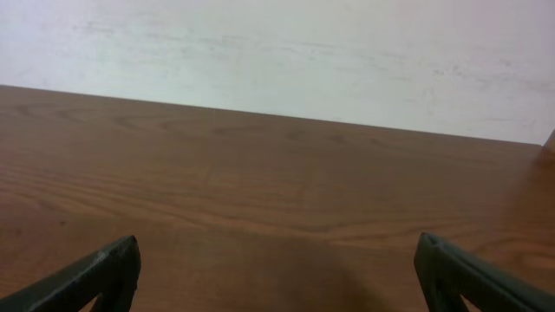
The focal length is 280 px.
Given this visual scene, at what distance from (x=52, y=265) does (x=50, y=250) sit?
0.067 ft

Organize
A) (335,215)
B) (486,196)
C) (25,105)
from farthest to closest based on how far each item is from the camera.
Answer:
1. (25,105)
2. (486,196)
3. (335,215)

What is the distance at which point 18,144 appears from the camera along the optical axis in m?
0.43

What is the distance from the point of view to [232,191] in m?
0.38

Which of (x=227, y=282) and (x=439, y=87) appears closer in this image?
(x=227, y=282)

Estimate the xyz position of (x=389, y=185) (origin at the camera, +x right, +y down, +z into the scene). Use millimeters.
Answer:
(174, 46, 425)

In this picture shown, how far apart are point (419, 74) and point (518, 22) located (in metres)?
0.17

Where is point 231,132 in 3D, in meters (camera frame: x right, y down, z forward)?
(-0.080, -0.042, 0.525)

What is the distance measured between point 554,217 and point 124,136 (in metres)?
0.67

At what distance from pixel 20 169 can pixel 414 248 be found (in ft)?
1.70

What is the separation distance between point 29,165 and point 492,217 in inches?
25.38

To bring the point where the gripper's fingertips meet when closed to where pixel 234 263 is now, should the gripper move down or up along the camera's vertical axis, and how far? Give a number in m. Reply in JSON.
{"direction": "down", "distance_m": 0.076}

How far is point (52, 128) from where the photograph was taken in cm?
48.0

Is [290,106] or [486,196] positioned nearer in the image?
[486,196]

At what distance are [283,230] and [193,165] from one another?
17.6cm

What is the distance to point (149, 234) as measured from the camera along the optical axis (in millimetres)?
306

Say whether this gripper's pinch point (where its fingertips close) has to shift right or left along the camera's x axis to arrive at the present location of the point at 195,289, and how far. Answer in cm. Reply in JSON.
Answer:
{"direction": "left", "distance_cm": 7.2}

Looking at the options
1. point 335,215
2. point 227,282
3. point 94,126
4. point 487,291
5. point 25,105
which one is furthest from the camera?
point 25,105

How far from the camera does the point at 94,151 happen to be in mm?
432

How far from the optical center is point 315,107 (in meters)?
0.59

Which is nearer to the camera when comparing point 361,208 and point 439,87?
point 361,208

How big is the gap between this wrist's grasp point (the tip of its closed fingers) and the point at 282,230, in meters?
0.24

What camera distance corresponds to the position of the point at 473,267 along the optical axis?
71 mm

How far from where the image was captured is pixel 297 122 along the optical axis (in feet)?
1.92

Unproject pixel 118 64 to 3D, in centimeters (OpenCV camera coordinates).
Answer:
(-32.3, -18.7, 57.7)

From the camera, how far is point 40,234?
293 millimetres

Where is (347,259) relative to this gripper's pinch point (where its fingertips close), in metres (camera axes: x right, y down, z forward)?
(0.078, 0.077, 0.206)
